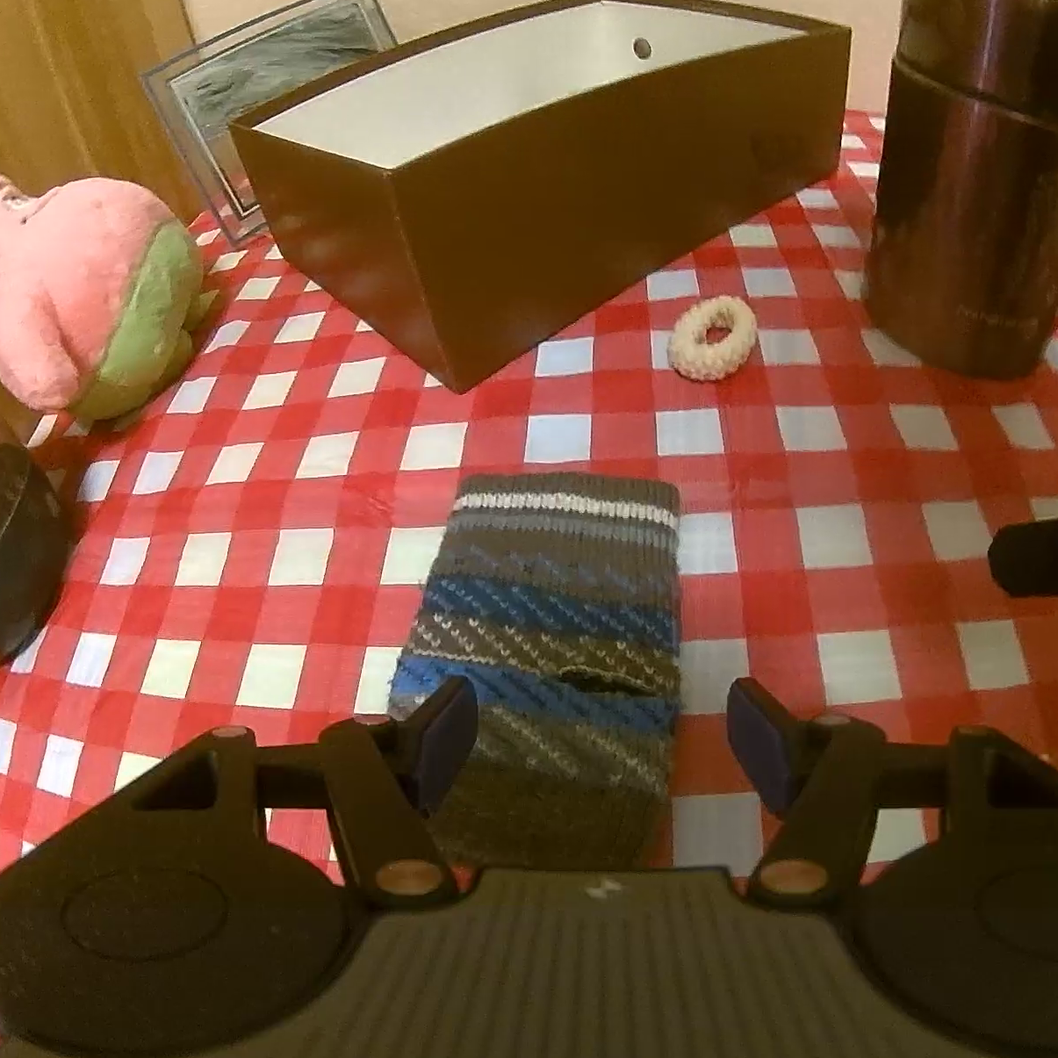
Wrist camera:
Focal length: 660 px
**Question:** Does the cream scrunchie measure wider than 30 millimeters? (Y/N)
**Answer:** Y

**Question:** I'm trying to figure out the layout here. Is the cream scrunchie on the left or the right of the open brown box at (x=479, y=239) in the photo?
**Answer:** right

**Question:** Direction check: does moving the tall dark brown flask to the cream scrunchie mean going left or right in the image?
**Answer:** left

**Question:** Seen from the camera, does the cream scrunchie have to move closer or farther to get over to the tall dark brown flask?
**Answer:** closer

